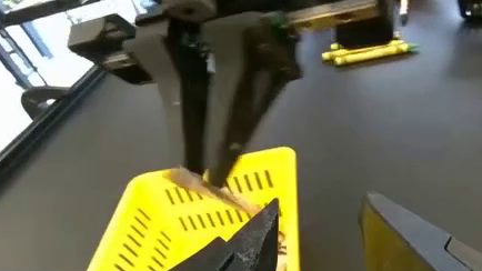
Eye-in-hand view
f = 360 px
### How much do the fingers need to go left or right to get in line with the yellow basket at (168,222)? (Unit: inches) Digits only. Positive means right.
-3.5

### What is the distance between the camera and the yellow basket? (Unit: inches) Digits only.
9.9

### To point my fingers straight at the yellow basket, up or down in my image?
down

